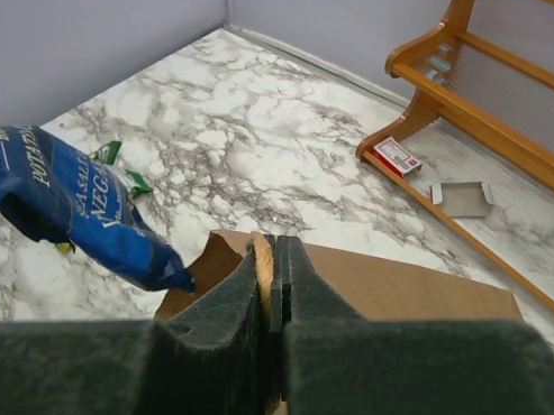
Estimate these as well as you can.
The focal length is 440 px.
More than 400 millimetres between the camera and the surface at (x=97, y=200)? No
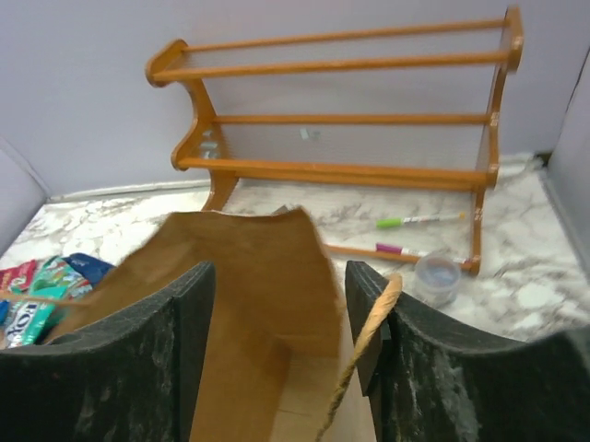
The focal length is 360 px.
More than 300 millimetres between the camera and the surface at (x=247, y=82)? Yes
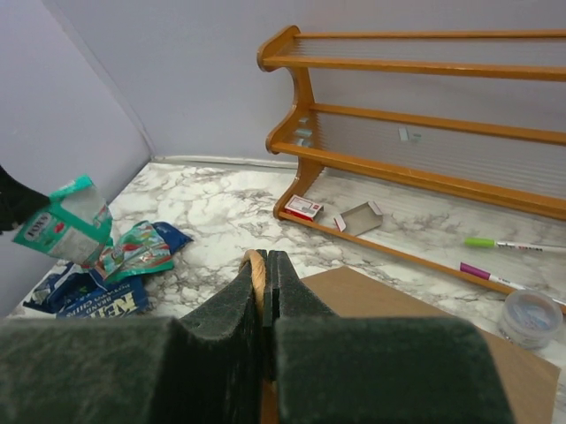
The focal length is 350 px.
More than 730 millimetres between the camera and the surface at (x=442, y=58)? No
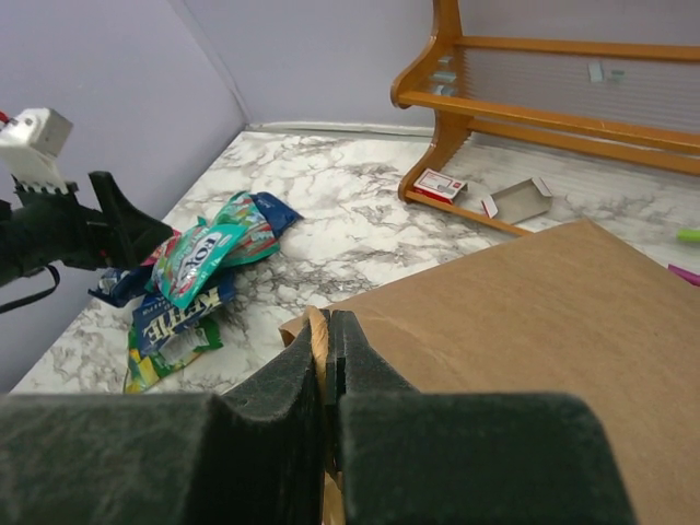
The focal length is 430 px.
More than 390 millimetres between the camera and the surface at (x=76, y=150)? Yes
